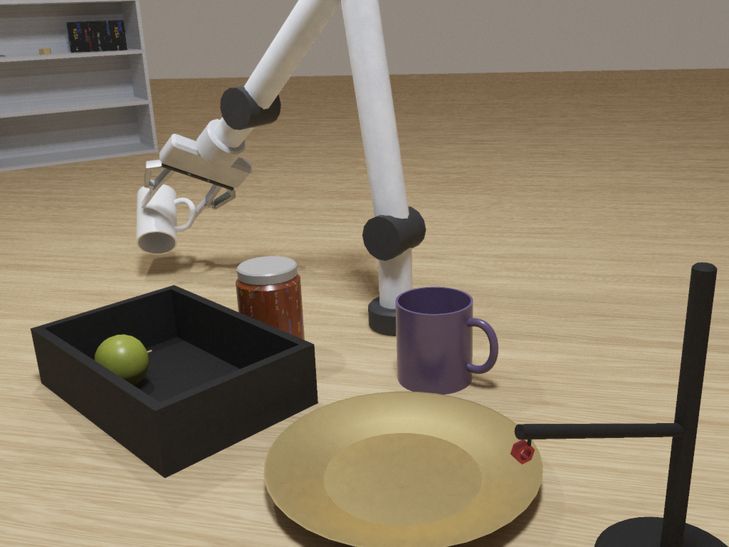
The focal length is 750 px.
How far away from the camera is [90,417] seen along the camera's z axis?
84.6cm

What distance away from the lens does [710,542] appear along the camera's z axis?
60.1cm

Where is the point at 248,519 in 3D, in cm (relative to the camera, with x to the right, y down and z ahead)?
(-10.4, 22.1, 67.2)

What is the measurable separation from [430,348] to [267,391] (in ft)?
0.63

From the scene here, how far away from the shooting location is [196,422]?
749mm

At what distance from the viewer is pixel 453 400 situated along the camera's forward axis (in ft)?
2.68

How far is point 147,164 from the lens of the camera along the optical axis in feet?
3.89

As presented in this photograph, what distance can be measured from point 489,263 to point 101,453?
756mm

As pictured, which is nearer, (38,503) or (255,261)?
(38,503)

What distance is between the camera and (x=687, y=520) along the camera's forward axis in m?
0.65

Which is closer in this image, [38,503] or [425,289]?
[38,503]

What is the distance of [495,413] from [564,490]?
116mm

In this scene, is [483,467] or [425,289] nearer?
[483,467]

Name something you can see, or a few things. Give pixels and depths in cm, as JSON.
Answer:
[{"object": "jar", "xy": [271, 293], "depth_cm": 92.6}]

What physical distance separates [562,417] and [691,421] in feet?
0.95

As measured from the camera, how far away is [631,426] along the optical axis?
514mm

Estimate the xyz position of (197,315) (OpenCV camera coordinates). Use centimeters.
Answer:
(-22.2, 5.6, 99.6)

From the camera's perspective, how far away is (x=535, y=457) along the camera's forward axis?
0.71m
